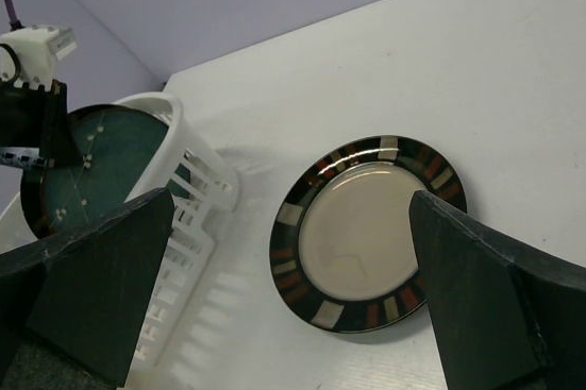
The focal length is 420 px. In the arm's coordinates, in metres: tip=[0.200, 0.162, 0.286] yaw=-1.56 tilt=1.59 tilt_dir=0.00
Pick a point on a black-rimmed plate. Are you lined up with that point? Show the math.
Black-rimmed plate: at (344, 264)
Spot straight below the gripper: (491, 370)
Gap right in the image ≈ -0.116 m
Gap up in the image ≈ 0.114 m
Image right, in the arm's axes = (cos(yaw), sin(yaw)) = (cos(-1.56), sin(-1.56)) = (0.011, -1.000)
Image up, in the arm's axes = (-sin(yaw), cos(yaw)) = (1.000, 0.011)
Move = gap right × image right + gap up × image up = -0.116 × (0.011, -1.000) + 0.114 × (1.000, 0.011) = (0.113, 0.117) m
Target = tip + move = (0.200, 0.162) + (0.113, 0.117) = (0.313, 0.279) m
Length of the move = √(0.113² + 0.117²) = 0.163 m
Lined up (within 0.02 m)? 0.163 ≥ 0.02, so no
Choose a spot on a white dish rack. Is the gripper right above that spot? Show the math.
White dish rack: at (202, 182)
Spot straight below the gripper: (491, 370)
Gap right in the image ≈ -0.270 m
Gap up in the image ≈ 0.233 m
Image right, in the arm's axes = (cos(yaw), sin(yaw)) = (cos(-1.56), sin(-1.56)) = (0.011, -1.000)
Image up, in the arm's axes = (-sin(yaw), cos(yaw)) = (1.000, 0.011)
Move = gap right × image right + gap up × image up = -0.270 × (0.011, -1.000) + 0.233 × (1.000, 0.011) = (0.230, 0.273) m
Target = tip + move = (0.200, 0.162) + (0.230, 0.273) = (0.430, 0.435) m
Length of the move = √(0.230² + 0.273²) = 0.357 m
Lined up (within 0.02 m)? 0.357 ≥ 0.02, so no
